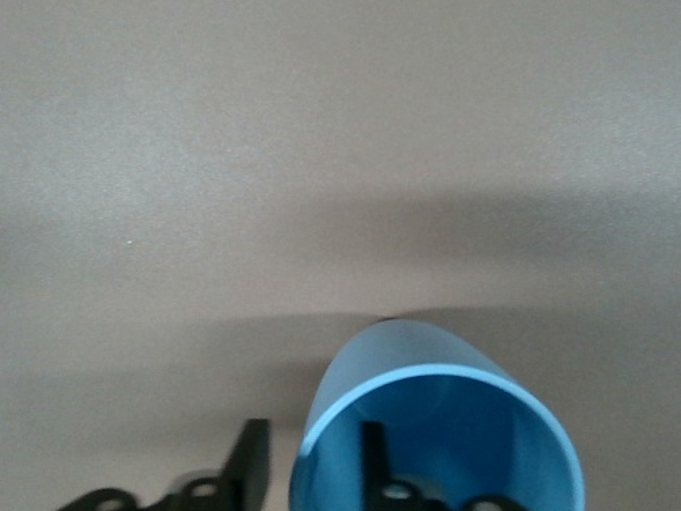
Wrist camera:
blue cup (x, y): x=430, y=430
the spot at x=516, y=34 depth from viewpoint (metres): 0.222
